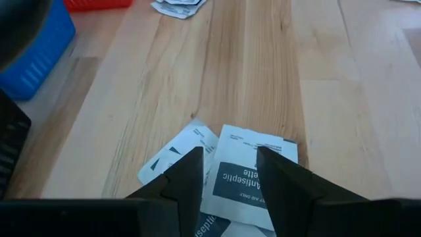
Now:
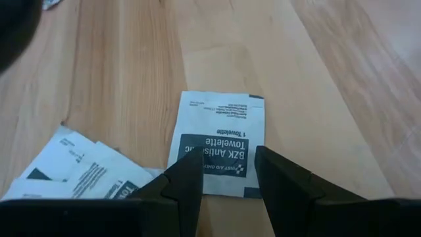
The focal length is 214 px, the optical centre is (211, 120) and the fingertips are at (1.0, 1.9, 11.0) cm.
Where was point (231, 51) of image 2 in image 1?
[346, 87]
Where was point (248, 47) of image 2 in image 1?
[364, 87]
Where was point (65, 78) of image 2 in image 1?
[196, 78]
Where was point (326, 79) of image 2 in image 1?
out of view
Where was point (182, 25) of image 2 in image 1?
[301, 53]
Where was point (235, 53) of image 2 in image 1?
[350, 89]
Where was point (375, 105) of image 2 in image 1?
out of view
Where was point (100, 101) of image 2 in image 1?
[225, 105]
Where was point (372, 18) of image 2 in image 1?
out of view
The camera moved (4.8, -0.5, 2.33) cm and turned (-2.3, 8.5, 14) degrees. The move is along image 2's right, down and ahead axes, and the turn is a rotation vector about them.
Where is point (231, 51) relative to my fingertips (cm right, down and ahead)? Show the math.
Match in image 1: (346, 87)
Lens distortion: small
Without the rotation = (346, 87) rotated by (2.3, -8.5, -14) degrees = (295, 55)
Shift in x = 295 - 231 = 64 px
Pixels from centre = 295 - 211 = 84 px
Depth = (focal length · move right - pixels from centre · move ahead) / shift = (214 · 4.8 - 84 · 2.33) / 64 = (1027.2 - 195.72) / 64 = 831.48 / 64 = 13.0 cm
Right of the camera = (x - centre x) · depth / focal length = (231 - 211) · 13.0 / 214 = 1.2 cm
Down from the camera = (y - centre y) · depth / focal length = (51 - 120) · 13.0 / 214 = -4.2 cm
Offset = (right, down, depth) - fingertips = (1.2, -4.2, 13.0) - (1.0, 1.9, 11.0) = (0.2, -6.1, 2.0) cm
Would closing now pinch that exact spot? no
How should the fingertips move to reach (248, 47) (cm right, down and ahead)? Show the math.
Match in image 1: (364, 87)
Lens distortion: small
Without the rotation = (364, 87) rotated by (2.3, -8.5, -14) degrees = (310, 52)
Shift in x = 310 - 248 = 62 px
Pixels from centre = 310 - 211 = 99 px
Depth = (focal length · move right - pixels from centre · move ahead) / shift = (214 · 4.8 - 99 · 2.33) / 62 = (1027.2 - 230.67) / 62 = 796.53 / 62 = 12.8 cm
Right of the camera = (x - centre x) · depth / focal length = (248 - 211) · 12.8 / 214 = 2.2 cm
Down from the camera = (y - centre y) · depth / focal length = (47 - 120) · 12.8 / 214 = -4.4 cm
Offset = (right, down, depth) - fingertips = (2.2, -4.4, 12.8) - (1.0, 1.9, 11.0) = (1.2, -6.3, 1.8) cm
Would closing now pinch that exact spot? no
